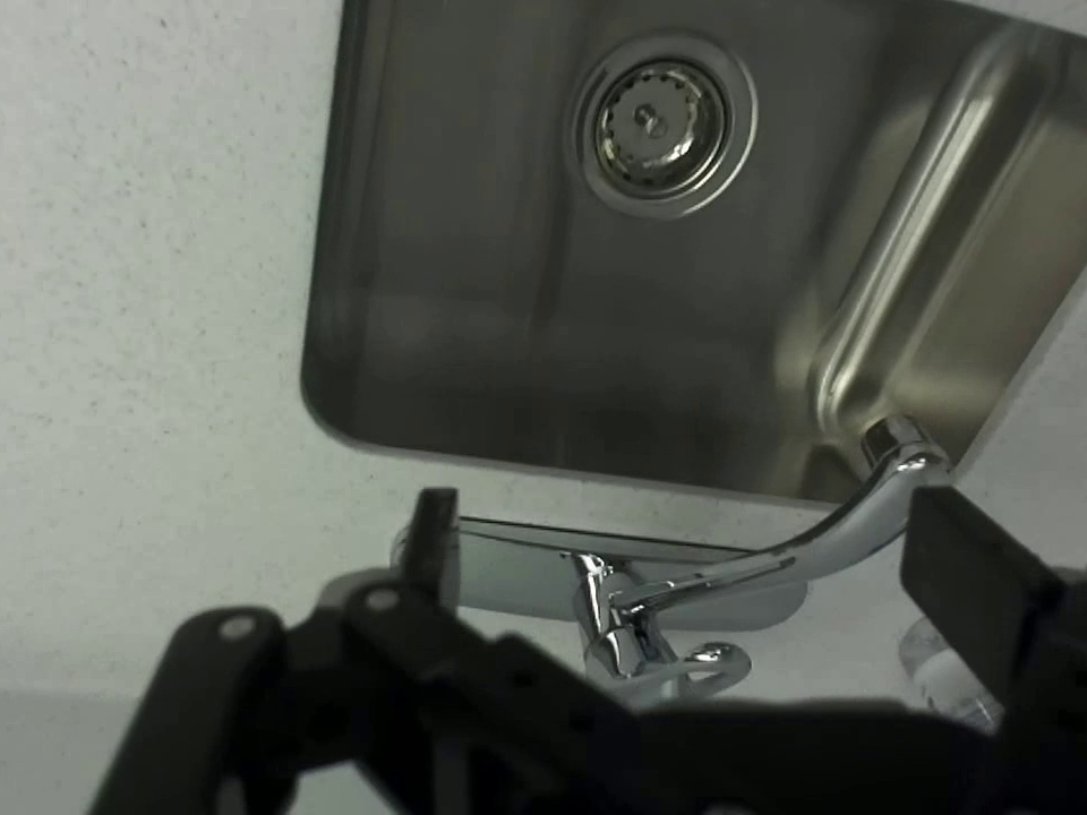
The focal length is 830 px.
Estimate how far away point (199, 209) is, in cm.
36.1
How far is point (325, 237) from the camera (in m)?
0.383
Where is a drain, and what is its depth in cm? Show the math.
Pixel: (662, 128)
Endpoints: (574, 126), (754, 126)
Size in the image = 754 - 574 = 180 px
Real size ~ 11.3 cm
Distance from the camera = focal length * real size / size in the image = 830 * 11.3 / 180 = 52.1 cm
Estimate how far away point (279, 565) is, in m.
0.477
